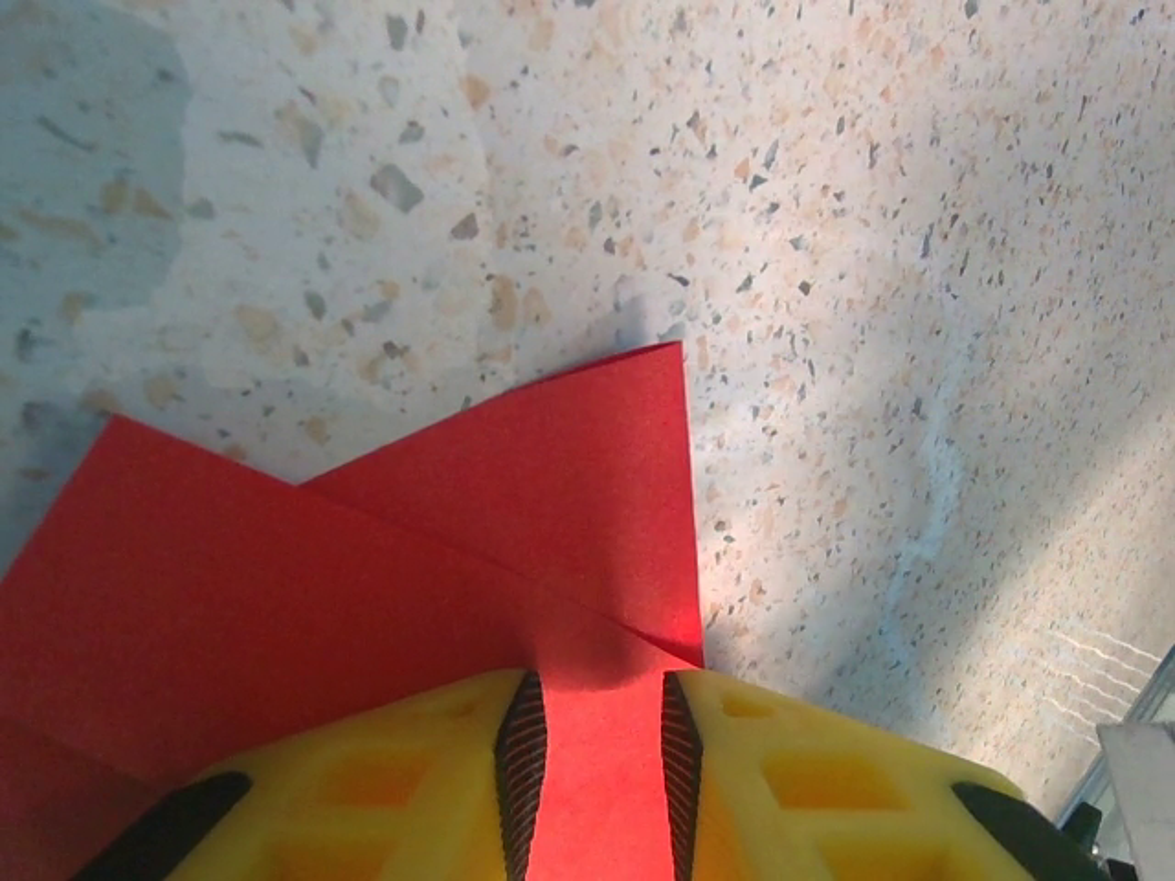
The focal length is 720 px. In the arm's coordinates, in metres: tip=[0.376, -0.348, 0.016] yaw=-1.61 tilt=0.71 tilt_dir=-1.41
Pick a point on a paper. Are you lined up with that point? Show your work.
Paper: at (202, 610)
Going straight down, the gripper lands at: (582, 690)
Offset right in the picture ≈ -0.041 m
Offset up in the picture ≈ 0.029 m
Picture right, in the arm's axes = (cos(yaw), sin(yaw)) = (cos(-1.61), sin(-1.61)) = (-0.039, -0.999)
Picture up, in the arm's axes = (-sin(yaw), cos(yaw)) = (0.999, -0.039)
Move = offset right × picture right + offset up × picture up = -0.041 × (-0.039, -0.999) + 0.029 × (0.999, -0.039) = (0.031, 0.040) m
Goal = tip + move = (0.376, -0.348) + (0.031, 0.040) = (0.407, -0.308) m
Distance to move = √(0.031² + 0.040²) = 0.051 m
Lined up (within 0.02 m)? 0.051 ≥ 0.02, so no
